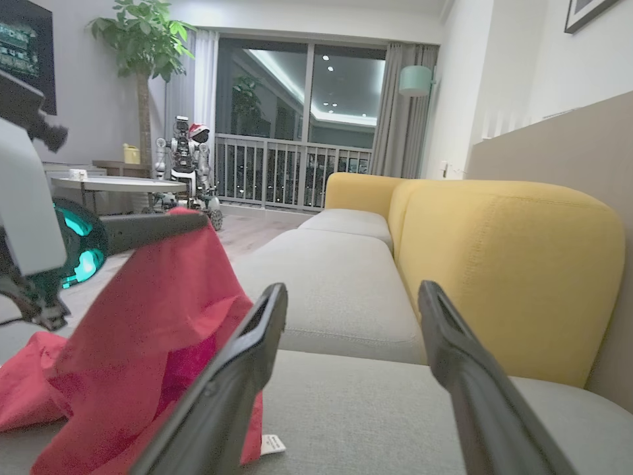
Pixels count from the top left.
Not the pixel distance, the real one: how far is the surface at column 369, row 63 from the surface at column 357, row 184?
1885 millimetres
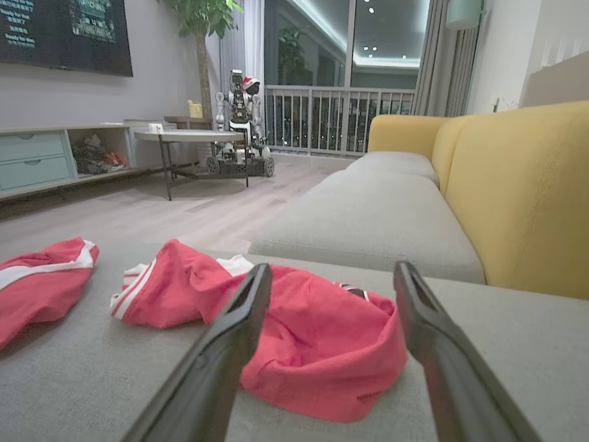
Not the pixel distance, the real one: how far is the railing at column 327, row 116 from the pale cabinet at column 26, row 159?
3144 millimetres
